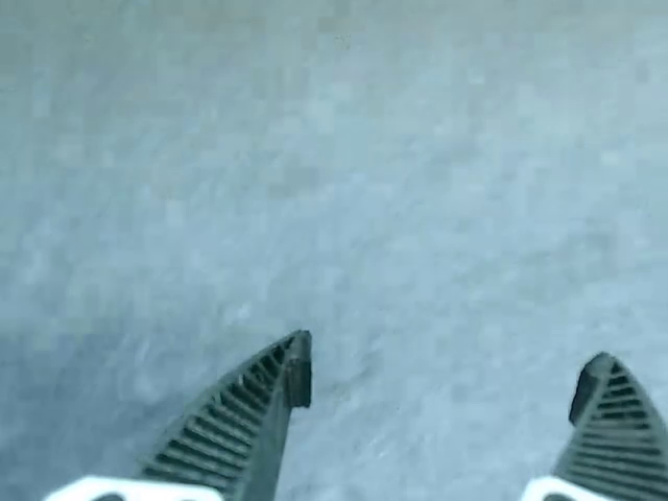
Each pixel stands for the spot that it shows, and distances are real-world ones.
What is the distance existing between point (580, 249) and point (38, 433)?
0.243 metres

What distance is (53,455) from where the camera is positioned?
6.78 inches

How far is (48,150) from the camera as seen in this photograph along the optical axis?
0.703 feet

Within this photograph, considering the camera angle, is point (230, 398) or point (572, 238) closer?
point (230, 398)

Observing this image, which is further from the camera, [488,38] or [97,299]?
[488,38]

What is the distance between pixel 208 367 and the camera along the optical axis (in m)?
0.189

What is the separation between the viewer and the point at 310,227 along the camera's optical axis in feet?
0.701

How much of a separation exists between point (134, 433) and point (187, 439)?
11.1 cm

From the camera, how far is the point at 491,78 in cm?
25.8

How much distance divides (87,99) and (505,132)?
0.683ft

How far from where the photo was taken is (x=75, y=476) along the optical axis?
17.1cm

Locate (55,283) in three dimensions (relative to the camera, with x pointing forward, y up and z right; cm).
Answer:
(19.3, -1.3, -11.8)

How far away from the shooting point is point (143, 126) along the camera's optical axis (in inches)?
8.82

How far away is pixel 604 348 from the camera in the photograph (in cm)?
21.2

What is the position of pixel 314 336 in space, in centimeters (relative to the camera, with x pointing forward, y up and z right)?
(19.8, -3.6, -1.3)

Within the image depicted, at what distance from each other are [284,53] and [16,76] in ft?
0.426

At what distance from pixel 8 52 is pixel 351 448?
9.69 inches

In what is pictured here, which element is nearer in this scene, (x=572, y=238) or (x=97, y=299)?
(x=97, y=299)

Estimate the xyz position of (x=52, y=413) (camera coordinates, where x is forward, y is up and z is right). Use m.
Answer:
(0.177, -0.061, -0.110)

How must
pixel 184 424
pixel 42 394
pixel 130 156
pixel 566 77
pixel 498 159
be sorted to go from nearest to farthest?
1. pixel 184 424
2. pixel 42 394
3. pixel 130 156
4. pixel 498 159
5. pixel 566 77

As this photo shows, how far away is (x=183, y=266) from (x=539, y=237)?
0.541 ft

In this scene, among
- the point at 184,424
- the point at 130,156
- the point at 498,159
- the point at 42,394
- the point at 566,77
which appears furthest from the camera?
the point at 566,77

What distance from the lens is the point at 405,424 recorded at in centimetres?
19.1
